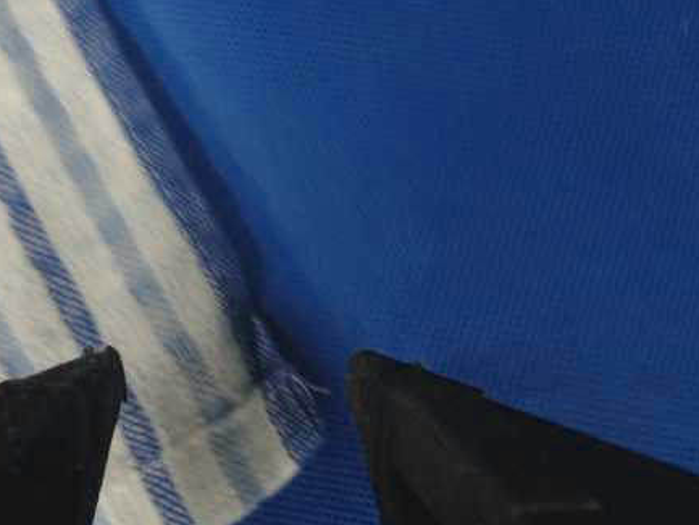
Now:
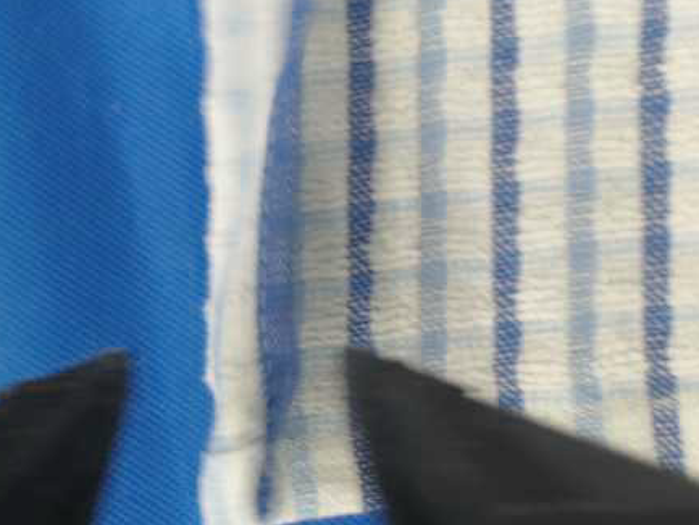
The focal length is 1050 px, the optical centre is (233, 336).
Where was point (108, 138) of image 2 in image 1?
out of view
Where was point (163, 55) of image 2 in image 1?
out of view
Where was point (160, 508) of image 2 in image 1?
out of view
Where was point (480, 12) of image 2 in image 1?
out of view
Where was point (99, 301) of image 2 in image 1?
out of view
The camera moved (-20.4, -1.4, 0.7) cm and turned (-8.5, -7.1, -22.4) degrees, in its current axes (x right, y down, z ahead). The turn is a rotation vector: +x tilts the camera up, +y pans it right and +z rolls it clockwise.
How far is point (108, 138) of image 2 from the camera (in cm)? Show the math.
In image 1: out of view, so can't triangulate
Depth by eye ≈ 21.0 cm
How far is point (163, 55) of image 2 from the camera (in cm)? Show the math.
In image 1: out of view, so can't triangulate
Depth by eye ≈ 20.9 cm
